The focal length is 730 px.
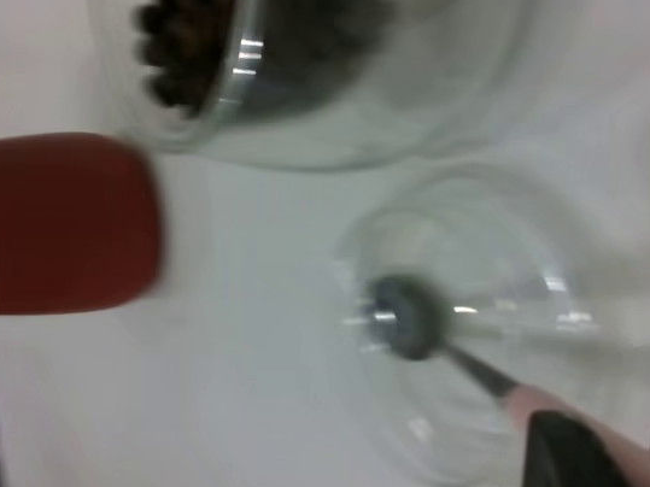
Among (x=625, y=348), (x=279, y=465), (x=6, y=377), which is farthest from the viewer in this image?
(x=6, y=377)

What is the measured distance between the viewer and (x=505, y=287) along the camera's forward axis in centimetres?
19.1

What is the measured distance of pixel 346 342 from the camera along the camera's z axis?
253mm

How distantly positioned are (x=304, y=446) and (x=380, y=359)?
68 millimetres

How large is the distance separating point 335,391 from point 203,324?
0.352ft

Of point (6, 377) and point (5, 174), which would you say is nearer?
point (5, 174)

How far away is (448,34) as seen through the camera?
19.2 centimetres

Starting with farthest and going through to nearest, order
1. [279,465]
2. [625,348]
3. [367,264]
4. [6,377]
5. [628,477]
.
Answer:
[6,377] → [279,465] → [367,264] → [625,348] → [628,477]

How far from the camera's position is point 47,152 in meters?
0.35

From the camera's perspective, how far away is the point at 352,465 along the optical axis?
0.853ft

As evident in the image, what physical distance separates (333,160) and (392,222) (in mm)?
35

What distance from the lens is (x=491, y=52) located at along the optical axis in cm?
18.6

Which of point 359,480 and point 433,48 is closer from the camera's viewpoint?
point 433,48

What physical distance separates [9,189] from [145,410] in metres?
0.16

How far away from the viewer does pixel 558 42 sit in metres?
0.17

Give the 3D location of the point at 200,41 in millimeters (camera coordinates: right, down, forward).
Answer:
(-28, -45, 166)

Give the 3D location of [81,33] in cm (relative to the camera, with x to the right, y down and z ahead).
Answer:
(-14.1, -12.2, 43.4)

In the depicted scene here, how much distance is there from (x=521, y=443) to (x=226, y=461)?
190 millimetres

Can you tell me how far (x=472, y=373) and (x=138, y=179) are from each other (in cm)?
22.2

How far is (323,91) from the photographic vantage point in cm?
15.9

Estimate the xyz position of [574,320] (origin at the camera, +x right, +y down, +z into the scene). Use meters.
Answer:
(0.060, 0.018, 0.175)

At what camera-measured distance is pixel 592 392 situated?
174 millimetres

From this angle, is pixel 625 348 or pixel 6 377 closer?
pixel 625 348
